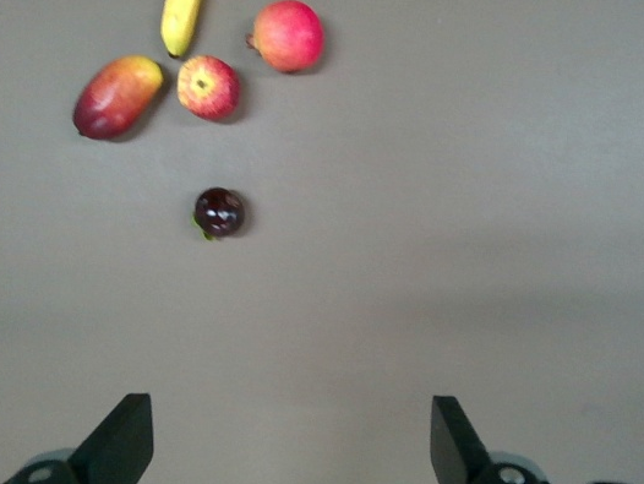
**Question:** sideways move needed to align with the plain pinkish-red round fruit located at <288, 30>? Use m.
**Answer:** 0.025 m to the left

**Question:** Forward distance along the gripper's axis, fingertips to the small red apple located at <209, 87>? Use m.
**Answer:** ~0.378 m

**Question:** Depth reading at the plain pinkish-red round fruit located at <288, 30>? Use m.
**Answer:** ~0.507 m

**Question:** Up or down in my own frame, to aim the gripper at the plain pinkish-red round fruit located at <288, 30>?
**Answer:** up

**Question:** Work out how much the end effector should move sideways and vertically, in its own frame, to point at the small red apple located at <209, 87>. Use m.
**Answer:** 0.113 m to the left / 0.199 m up

